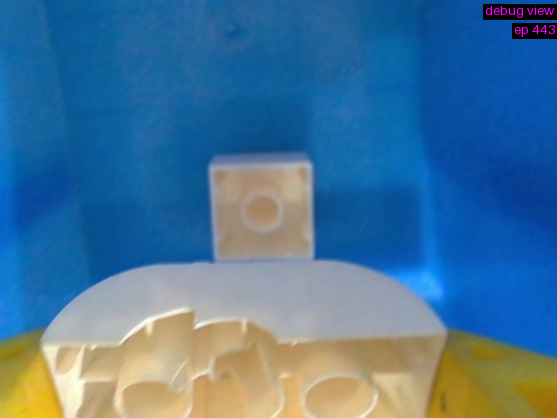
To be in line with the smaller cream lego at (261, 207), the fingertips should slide 6 mm right.
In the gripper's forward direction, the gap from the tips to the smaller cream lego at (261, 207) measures 66 mm.
